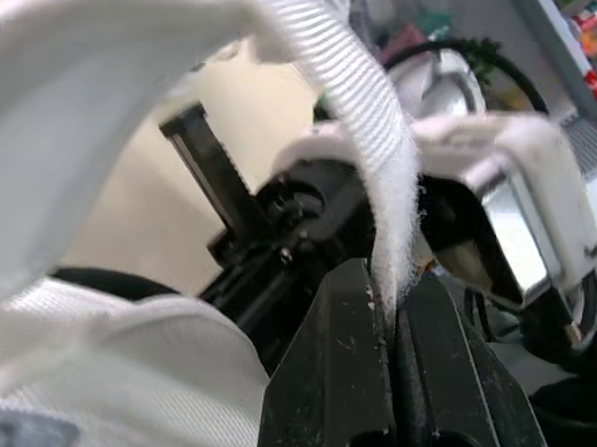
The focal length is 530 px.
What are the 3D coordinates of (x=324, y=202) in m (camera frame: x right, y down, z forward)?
(0.008, -0.006, 0.156)

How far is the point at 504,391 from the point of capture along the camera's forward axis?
0.213 feet

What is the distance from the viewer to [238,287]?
0.497 ft

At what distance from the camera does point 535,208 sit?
12.0 cm

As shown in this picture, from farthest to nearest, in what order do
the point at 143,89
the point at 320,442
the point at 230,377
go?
the point at 230,377, the point at 143,89, the point at 320,442

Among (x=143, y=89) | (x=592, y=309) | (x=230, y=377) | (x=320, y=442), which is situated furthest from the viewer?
(x=592, y=309)

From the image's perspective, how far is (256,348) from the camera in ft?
0.479

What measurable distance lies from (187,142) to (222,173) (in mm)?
14

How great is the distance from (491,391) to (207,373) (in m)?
0.060

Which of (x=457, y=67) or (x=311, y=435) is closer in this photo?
(x=311, y=435)

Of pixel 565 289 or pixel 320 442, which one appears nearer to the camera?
pixel 320 442

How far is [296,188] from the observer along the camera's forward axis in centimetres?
16.7

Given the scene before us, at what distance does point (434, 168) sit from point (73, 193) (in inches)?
3.15

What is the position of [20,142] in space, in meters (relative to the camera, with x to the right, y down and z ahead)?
(-0.038, -0.011, 0.074)

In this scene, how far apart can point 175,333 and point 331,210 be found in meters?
0.061

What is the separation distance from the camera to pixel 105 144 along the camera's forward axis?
87 mm

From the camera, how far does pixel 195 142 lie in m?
0.164

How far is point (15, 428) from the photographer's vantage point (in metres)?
0.069

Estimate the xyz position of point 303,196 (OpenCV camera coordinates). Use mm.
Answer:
(2, -8, 166)

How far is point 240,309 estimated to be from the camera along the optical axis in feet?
0.485

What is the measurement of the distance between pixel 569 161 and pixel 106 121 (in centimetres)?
9.9

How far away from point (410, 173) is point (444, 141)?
0.057 metres

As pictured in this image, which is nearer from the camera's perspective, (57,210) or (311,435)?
(311,435)
